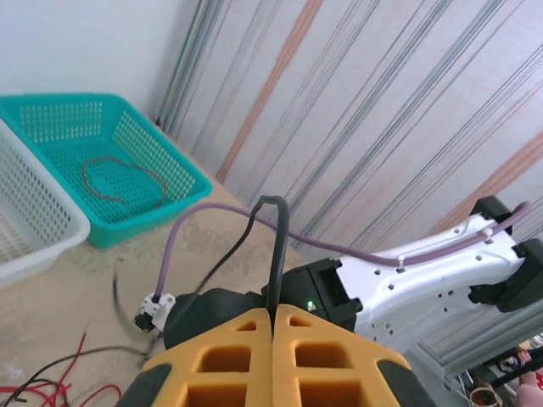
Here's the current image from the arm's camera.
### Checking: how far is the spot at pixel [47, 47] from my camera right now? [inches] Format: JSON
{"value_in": 25.9}

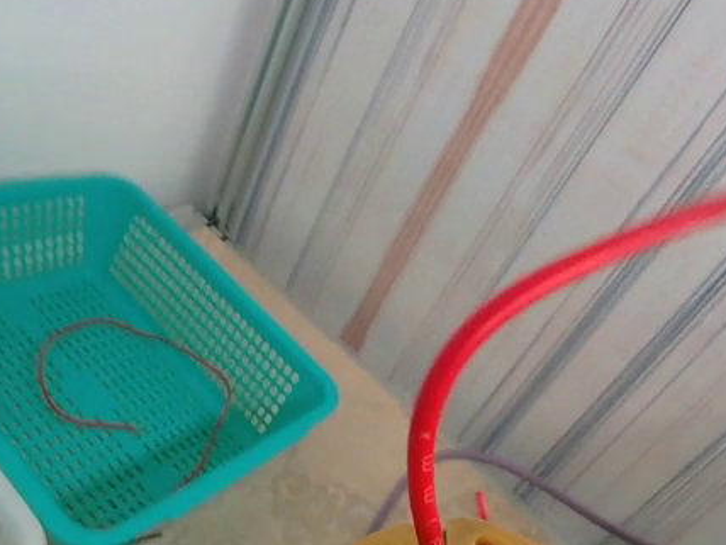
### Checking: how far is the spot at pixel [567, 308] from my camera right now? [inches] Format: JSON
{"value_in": 27.7}

